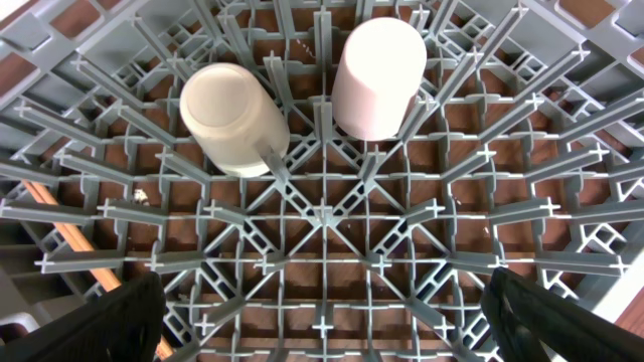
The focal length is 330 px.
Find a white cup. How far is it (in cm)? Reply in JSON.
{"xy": [378, 76], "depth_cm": 21.9}
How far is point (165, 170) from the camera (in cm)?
30.3
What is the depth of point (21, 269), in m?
0.270
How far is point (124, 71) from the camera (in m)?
0.334
